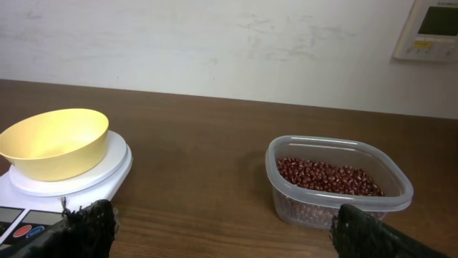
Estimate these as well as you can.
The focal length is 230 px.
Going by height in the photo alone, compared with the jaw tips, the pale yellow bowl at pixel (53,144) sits higher.
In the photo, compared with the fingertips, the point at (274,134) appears higher.
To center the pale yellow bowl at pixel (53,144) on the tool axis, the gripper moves 25.2 centimetres left and 8.8 centimetres down.
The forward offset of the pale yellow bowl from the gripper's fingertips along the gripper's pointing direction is 21.9 centimetres.
